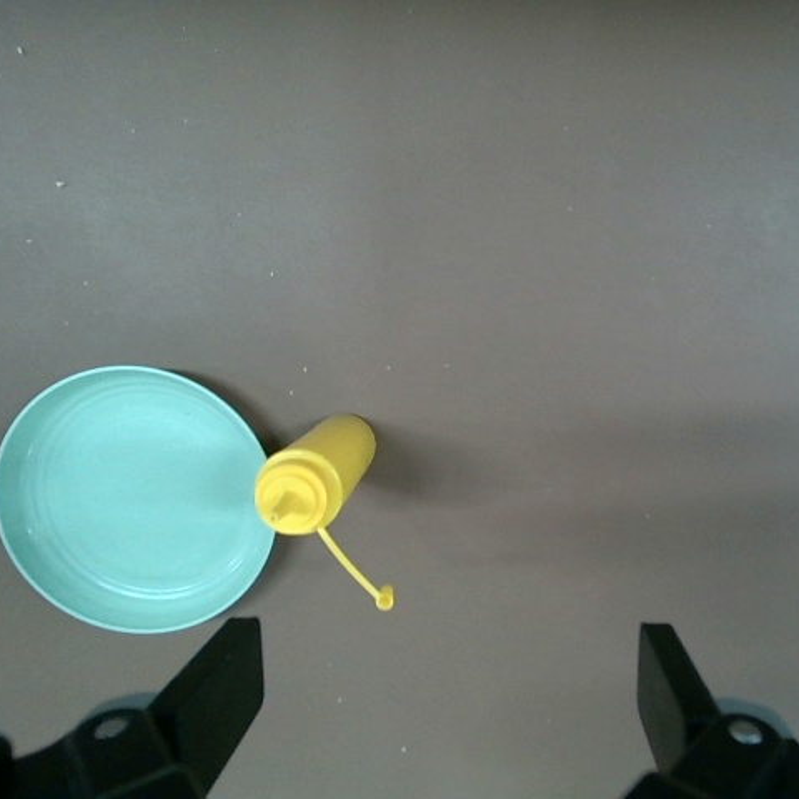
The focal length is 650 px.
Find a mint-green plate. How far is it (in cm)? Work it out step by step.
Position in the image: (125, 470)
Endpoints: (114, 366), (147, 632)
Apparent size = √((147 − 114)² + (632 − 366)²) = 268 px
Real size ≈ 19.8 cm
Depth = focal length × real size ÷ apparent size = 650 × 19.8 ÷ 268 = 48.0 cm
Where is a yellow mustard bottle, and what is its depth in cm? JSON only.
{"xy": [303, 483], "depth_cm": 33.4}
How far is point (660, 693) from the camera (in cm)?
12.8
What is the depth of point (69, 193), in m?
0.449
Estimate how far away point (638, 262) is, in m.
0.473
